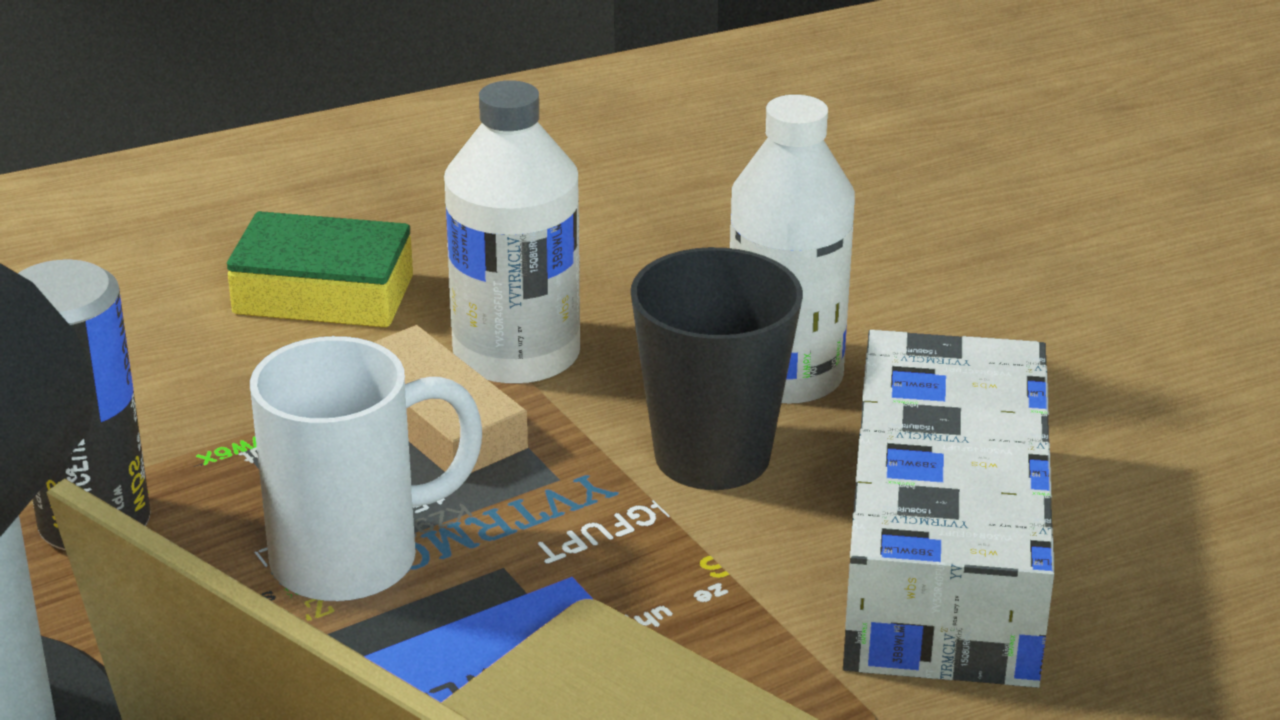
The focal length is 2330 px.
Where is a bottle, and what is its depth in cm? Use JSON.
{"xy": [802, 234], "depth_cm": 114.8}
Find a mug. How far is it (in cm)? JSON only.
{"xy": [345, 464], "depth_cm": 102.6}
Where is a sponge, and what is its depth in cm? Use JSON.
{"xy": [320, 269], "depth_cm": 124.7}
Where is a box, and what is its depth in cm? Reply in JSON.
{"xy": [951, 511], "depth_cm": 102.1}
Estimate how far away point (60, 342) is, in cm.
87.4
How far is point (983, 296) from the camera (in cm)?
129.1
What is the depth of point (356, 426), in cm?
101.7
